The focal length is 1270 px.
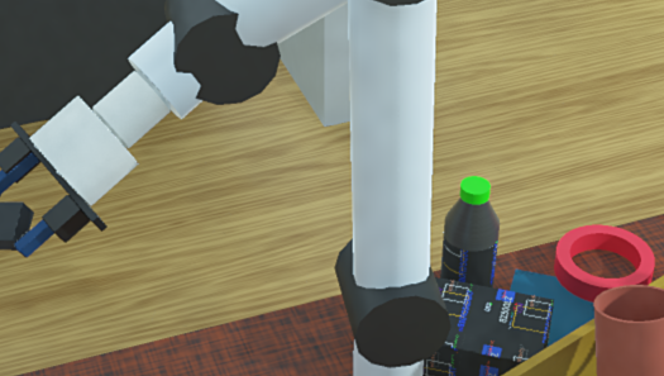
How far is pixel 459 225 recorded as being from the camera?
1.30 metres

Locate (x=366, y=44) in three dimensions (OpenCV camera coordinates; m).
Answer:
(0.025, -0.103, 0.916)

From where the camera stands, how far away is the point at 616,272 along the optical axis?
142.0 centimetres

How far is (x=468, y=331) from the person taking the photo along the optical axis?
125.6cm

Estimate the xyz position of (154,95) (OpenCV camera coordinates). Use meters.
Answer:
(-0.137, -0.072, 0.978)

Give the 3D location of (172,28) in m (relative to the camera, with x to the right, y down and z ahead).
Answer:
(-0.124, -0.124, 0.983)

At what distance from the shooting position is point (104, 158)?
3.152ft

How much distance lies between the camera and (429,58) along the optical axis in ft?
3.06

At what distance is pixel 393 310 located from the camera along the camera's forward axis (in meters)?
1.05

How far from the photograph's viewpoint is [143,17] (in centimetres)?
292.6

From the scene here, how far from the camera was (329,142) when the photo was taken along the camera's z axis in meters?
2.93

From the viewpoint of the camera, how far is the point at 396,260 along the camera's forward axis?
1036 millimetres
